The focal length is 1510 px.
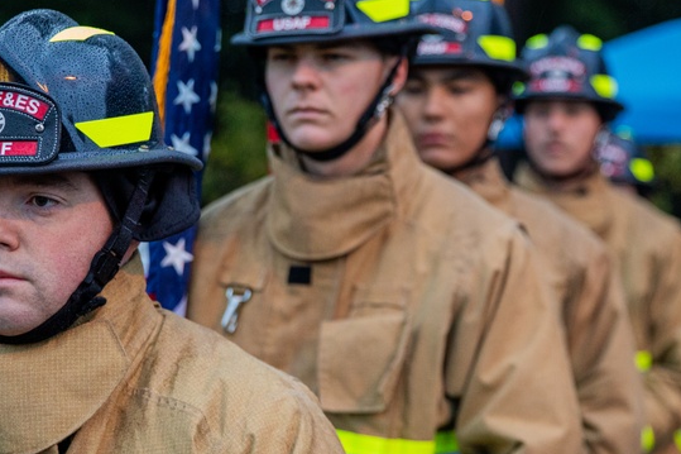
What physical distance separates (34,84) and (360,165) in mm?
1641

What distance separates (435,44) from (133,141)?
109 inches

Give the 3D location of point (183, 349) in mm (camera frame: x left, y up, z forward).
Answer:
(282, -221, 2707)

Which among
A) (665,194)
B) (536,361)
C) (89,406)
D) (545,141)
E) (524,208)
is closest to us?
(89,406)

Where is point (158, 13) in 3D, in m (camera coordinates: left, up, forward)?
(0.50, 0.59, 4.15)

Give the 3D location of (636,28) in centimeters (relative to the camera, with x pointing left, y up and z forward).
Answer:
(-718, 482, 3679)

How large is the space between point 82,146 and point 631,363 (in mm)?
2752

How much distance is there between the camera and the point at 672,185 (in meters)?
20.9

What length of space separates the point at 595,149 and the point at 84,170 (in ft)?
15.9

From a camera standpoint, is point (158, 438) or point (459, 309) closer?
point (158, 438)

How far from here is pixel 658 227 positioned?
696cm

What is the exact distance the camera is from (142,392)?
102 inches

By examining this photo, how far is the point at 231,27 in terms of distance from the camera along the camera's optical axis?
62.0 feet

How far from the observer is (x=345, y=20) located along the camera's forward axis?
13.1ft

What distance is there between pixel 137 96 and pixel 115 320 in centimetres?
39

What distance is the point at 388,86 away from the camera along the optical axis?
414 centimetres

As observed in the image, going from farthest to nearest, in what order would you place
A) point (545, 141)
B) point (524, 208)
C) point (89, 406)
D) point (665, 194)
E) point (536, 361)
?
point (665, 194)
point (545, 141)
point (524, 208)
point (536, 361)
point (89, 406)

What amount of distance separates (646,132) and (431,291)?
5.73 m

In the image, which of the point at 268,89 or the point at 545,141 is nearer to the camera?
the point at 268,89

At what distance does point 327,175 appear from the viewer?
13.4 ft

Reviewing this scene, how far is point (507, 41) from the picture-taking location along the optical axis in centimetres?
556

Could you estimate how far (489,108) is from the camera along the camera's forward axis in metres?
5.37

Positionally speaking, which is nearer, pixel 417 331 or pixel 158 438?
pixel 158 438
